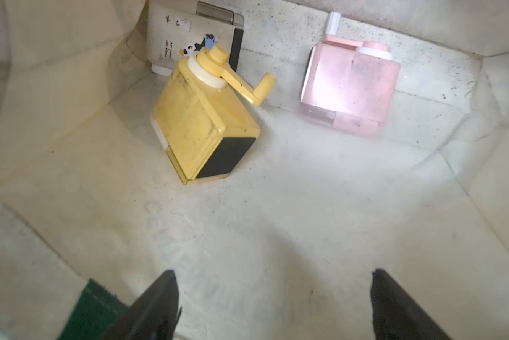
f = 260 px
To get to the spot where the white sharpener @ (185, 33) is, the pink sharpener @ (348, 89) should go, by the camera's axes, 14.3 cm to the left, 4.7 cm up and 0.4 cm forward.
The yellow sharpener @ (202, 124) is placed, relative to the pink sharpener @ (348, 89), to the left in this shot.
